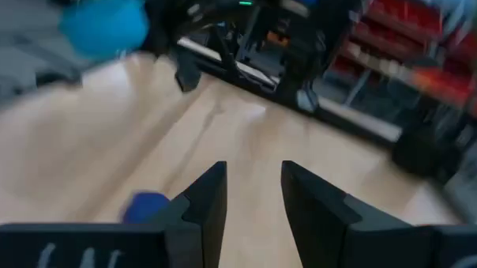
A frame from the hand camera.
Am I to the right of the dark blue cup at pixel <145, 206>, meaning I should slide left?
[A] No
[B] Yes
[B]
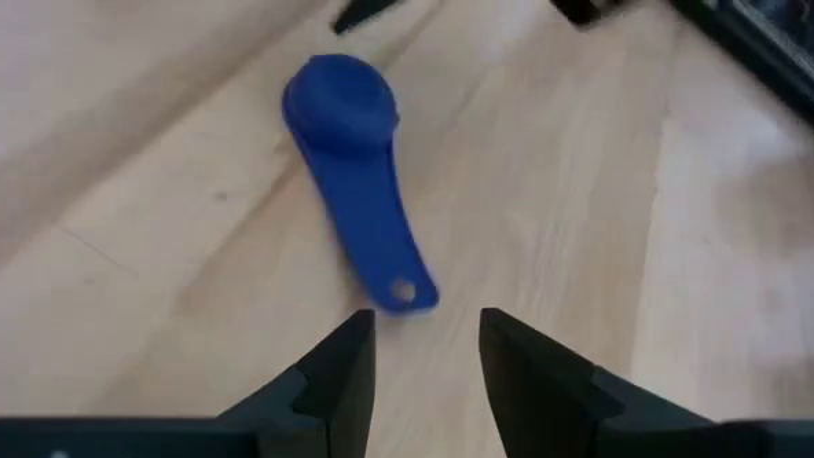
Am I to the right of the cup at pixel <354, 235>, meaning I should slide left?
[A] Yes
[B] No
[A]
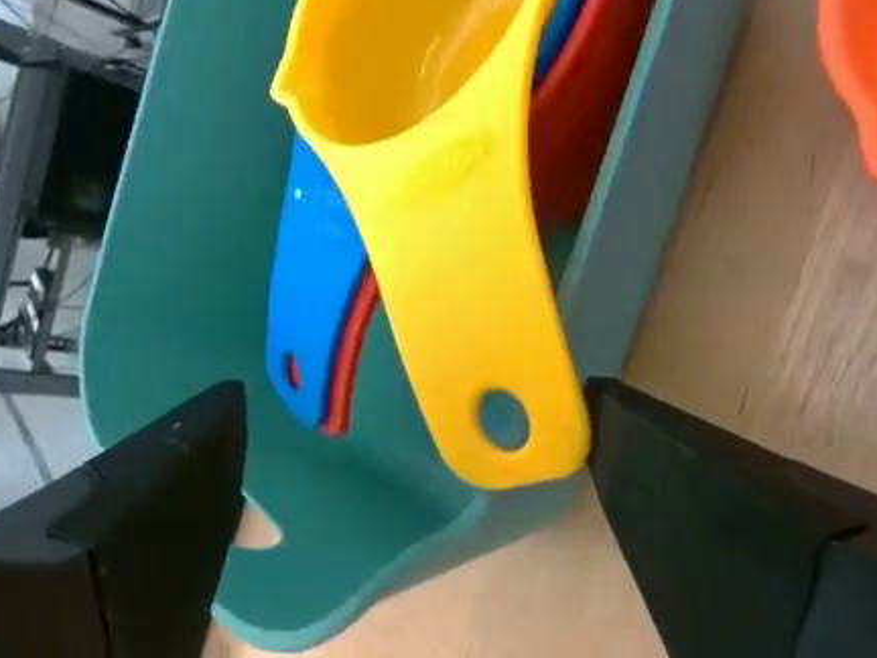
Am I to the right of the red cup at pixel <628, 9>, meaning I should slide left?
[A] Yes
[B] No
[B]
